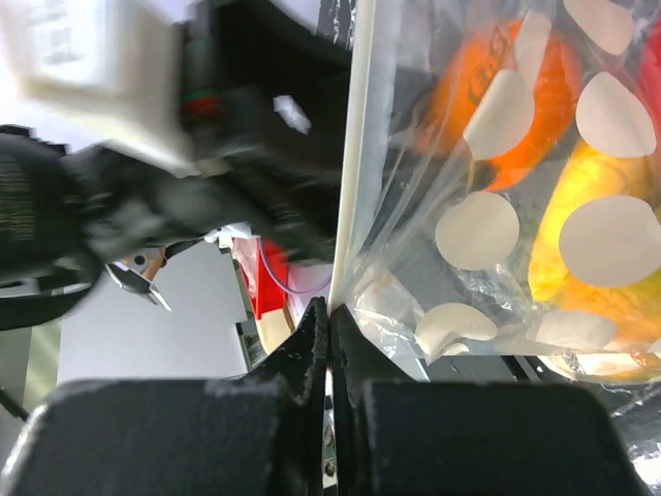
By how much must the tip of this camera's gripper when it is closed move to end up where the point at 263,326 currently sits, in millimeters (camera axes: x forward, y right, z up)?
(1431, -274, -268)

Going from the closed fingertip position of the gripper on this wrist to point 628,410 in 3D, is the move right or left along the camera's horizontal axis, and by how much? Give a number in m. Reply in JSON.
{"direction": "right", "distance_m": 0.186}

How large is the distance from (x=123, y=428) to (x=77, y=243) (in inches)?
6.35

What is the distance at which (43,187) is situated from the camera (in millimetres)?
146

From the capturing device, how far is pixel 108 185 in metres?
0.166

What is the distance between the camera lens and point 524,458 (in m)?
0.030

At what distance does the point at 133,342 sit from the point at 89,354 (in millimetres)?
222

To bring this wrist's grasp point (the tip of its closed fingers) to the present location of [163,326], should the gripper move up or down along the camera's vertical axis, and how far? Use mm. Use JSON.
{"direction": "down", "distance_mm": 406}

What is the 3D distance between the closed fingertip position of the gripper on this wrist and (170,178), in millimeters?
82

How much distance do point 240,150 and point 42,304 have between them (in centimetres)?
14.3

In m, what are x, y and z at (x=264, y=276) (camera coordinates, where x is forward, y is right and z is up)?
(0.948, -0.163, -0.056)

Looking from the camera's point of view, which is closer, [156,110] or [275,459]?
[275,459]

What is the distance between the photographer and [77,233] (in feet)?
0.536

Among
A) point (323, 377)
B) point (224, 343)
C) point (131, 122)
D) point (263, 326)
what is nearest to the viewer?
point (323, 377)

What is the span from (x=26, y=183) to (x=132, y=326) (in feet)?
7.931

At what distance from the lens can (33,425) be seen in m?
0.032

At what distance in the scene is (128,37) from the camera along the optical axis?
108 mm

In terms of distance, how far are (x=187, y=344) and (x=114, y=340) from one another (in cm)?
38.8

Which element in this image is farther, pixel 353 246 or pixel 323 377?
pixel 353 246

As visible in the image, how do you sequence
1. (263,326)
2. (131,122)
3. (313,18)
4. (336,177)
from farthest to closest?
(263,326) > (313,18) > (336,177) > (131,122)

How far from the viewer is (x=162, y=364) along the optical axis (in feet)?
7.307

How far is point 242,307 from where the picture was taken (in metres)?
2.536

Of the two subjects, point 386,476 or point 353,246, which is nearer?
point 386,476

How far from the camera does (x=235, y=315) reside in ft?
8.189

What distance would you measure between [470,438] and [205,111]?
12.6cm

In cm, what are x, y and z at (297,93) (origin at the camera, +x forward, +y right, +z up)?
(18.0, -1.6, 7.1)

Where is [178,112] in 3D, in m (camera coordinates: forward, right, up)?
(0.129, -0.050, 0.045)
